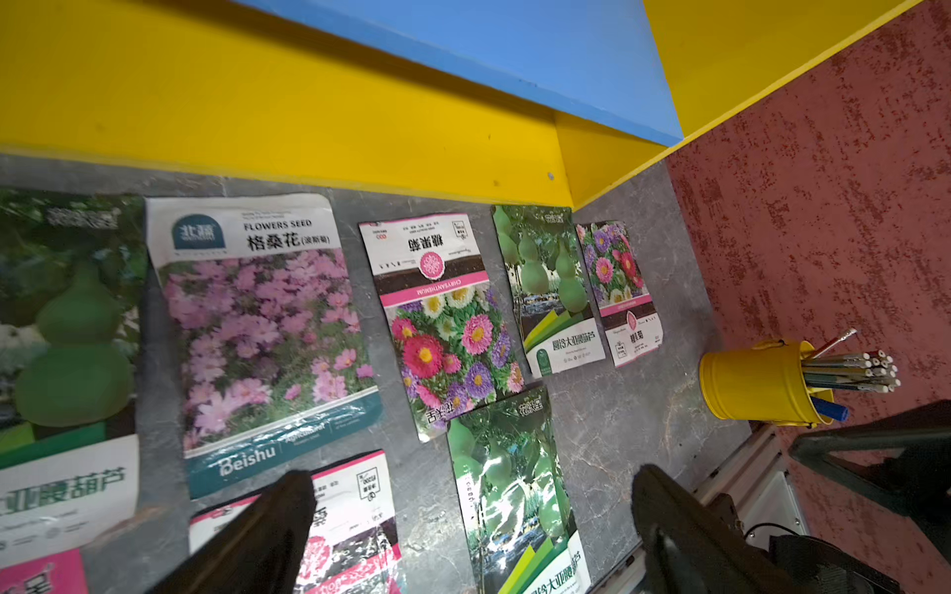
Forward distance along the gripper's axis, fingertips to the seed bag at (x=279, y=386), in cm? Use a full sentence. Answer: In the gripper's forward direction, the gap from the tips to the seed bag at (x=279, y=386) measures 10.4 cm.
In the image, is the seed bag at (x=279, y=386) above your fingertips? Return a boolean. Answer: True.
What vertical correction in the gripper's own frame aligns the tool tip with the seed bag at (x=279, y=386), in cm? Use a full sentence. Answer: In the gripper's own frame, the vertical correction needed to align with the seed bag at (x=279, y=386) is 5.8 cm down.
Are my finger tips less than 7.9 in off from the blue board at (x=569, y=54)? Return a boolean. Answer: false
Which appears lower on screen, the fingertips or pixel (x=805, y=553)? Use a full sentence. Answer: In the camera image, pixel (x=805, y=553) appears lower than the fingertips.
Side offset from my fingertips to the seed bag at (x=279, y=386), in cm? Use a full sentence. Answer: The arm's lateral step to align the jaws with the seed bag at (x=279, y=386) is 12.4 cm to the left.
